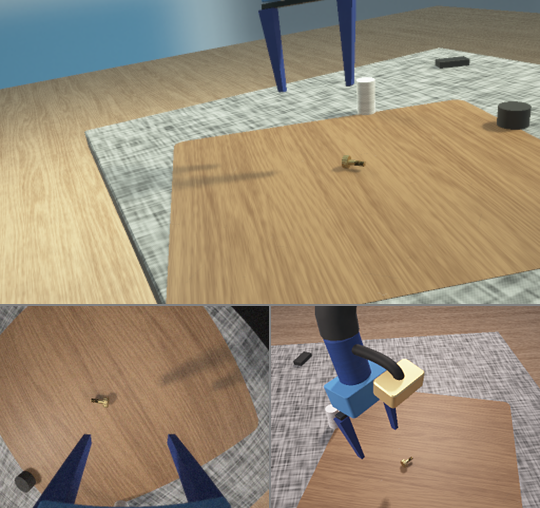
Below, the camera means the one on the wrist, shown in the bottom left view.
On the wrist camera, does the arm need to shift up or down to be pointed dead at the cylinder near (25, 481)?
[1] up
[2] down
2
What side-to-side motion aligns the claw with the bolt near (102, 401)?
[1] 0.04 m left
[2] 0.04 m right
1
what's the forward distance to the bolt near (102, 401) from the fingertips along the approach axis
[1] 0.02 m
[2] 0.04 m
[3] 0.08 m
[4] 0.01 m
3
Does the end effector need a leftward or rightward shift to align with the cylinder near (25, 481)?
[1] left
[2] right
1
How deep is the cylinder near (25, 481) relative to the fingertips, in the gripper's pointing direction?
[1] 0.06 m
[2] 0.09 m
1
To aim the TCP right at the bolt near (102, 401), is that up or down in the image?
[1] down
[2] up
2
